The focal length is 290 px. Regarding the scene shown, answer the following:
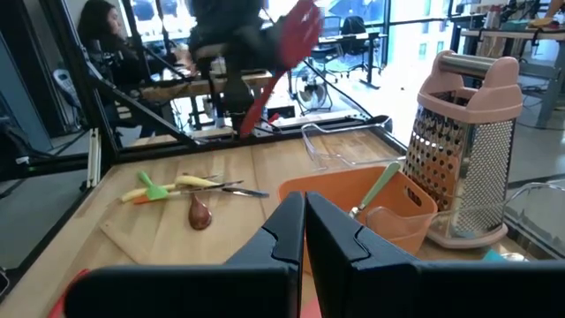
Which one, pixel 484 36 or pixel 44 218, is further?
pixel 484 36

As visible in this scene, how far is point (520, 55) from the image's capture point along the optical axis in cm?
307.7

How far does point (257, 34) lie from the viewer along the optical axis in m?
0.37

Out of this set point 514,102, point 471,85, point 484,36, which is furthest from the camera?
point 484,36

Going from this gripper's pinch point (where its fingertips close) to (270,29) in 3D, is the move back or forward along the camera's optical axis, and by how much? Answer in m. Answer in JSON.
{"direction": "forward", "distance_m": 0.265}

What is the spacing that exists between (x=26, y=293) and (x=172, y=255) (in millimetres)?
194

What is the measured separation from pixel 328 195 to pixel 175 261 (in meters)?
0.26

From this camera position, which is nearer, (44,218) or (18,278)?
(18,278)

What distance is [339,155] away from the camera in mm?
699

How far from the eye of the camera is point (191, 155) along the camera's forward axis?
77.7 cm

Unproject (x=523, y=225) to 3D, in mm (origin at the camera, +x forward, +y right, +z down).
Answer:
(406, 345, 96)

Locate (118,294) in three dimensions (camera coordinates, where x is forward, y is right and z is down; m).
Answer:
(0.034, -0.019, 0.016)

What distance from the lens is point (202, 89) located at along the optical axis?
1723 mm

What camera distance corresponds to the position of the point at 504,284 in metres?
0.04

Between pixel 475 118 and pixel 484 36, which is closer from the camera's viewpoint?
pixel 475 118

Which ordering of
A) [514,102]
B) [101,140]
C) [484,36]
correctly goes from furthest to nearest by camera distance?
[484,36], [101,140], [514,102]

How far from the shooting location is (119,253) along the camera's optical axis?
45.3cm

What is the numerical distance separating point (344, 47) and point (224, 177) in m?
3.96

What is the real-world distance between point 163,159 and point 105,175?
0.466 feet

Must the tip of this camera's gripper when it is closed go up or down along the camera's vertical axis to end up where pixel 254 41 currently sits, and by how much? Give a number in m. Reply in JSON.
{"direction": "up", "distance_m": 0.167}

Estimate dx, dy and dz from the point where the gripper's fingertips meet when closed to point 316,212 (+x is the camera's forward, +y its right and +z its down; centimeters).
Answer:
(-2.2, 0.0, -0.2)

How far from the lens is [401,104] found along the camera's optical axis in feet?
10.45

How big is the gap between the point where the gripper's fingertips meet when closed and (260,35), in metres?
0.32

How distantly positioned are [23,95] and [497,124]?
12.316ft

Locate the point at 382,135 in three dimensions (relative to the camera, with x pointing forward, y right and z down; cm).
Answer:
(76.4, 26.9, -6.1)

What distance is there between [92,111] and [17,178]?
11.61 inches

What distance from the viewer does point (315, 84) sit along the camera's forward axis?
3482 millimetres
